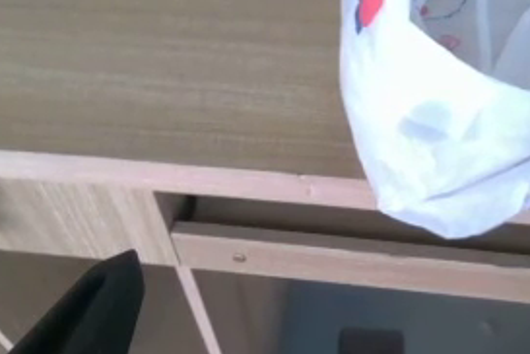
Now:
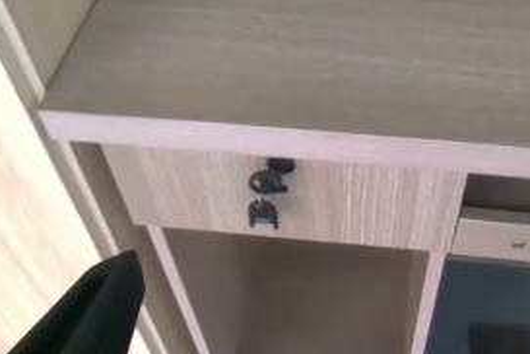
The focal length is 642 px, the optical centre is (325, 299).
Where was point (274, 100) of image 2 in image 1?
out of view
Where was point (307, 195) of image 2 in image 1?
[17, 210]
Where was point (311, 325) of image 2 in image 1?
[162, 332]
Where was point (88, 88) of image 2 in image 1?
out of view
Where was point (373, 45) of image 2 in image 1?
[66, 60]
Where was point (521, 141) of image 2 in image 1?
[175, 157]
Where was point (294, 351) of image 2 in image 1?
out of view
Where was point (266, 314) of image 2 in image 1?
hidden
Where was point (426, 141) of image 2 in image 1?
[79, 157]
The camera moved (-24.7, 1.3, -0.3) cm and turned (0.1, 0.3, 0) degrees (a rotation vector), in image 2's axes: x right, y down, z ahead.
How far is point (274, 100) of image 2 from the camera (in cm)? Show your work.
In image 1: out of view, so can't triangulate
Depth ~ 47.5 cm
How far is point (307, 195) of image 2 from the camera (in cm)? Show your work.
In image 1: (17, 210)
Lens distortion: small
With the camera's turn undone = (17, 210) rotated by (-0.1, -0.3, 0) degrees = (13, 211)
Shift in x = 13 - 307 = -294 px
Pixels from centre = 13 - 325 = -312 px
Depth = (focal length * move right - pixels from centre * move ahead) / shift = (642 * (-24.7) - (-312) * (-0.3)) / (-294) = (-15857.4 - 93.6) / (-294) = -15951 / (-294) = 54.3 cm
